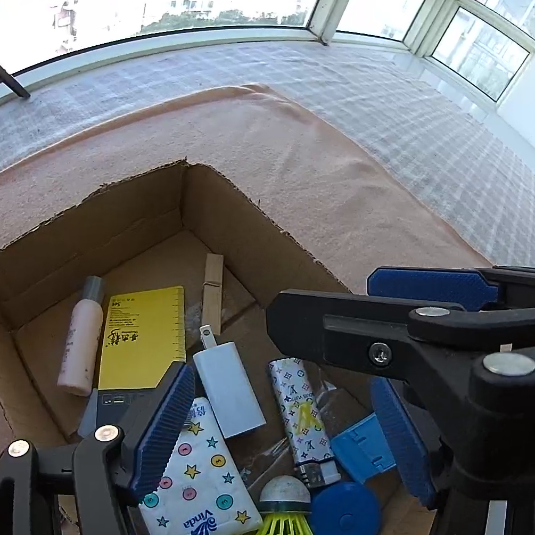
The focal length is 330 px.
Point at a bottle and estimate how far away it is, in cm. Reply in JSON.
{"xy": [87, 317], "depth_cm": 16.1}
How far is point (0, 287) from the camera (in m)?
0.134
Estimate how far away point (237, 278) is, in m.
0.229
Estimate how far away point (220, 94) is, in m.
0.373
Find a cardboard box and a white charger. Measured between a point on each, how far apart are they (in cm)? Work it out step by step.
Cardboard box: at (146, 231), depth ~ 21.1 cm
White charger: at (220, 368), depth ~ 16.1 cm
Gap in the image plane ~ 10.0 cm
Depth gap = 21.1 - 16.1 = 5.0 cm
Straight-line distance = sqrt(gap in the image plane**2 + depth gap**2) = sqrt(10.0**2 + 5.0**2) = 11.2 cm
